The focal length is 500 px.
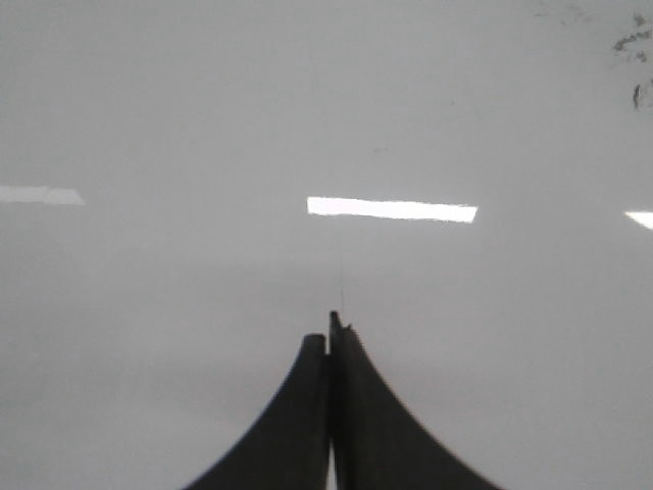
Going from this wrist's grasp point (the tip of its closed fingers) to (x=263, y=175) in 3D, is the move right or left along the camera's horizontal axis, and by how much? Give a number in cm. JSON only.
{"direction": "left", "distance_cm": 4.1}

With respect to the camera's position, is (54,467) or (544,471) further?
(54,467)

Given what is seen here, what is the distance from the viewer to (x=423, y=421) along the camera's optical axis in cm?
31.1

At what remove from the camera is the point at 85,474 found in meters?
0.328

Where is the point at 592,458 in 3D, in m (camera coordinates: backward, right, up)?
(-0.304, 0.161, -0.135)

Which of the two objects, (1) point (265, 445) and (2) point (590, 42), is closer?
(1) point (265, 445)

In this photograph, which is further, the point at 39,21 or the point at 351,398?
the point at 39,21

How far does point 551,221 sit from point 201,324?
22.8 centimetres

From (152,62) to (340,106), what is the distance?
0.126 m

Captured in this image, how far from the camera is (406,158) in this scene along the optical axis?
31.8cm

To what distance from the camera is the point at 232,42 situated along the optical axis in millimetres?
327

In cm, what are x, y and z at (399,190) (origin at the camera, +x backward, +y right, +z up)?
(-31.7, 4.8, 2.7)

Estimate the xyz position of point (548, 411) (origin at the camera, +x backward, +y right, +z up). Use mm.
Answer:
(-306, 136, -108)

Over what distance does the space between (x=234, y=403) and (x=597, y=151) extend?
0.275 meters

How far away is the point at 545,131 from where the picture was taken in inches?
12.31

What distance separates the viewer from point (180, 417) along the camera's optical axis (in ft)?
1.059

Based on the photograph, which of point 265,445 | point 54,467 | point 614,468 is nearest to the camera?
point 265,445

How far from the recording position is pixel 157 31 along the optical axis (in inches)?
13.01

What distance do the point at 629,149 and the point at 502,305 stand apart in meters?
0.122

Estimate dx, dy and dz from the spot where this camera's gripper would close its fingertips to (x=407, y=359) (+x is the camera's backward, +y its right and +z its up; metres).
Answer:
(-0.196, 0.049, -0.047)

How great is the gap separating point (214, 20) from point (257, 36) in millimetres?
30

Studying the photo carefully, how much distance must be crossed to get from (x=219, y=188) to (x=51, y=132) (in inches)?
4.66

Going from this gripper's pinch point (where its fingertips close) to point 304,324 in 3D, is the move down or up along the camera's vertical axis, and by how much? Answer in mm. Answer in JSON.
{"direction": "down", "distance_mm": 26}

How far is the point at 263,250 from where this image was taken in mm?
321

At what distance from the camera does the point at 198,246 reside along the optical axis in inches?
12.76

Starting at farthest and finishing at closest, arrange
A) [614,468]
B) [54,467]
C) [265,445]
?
[54,467], [614,468], [265,445]

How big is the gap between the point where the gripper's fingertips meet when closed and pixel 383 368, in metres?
0.207
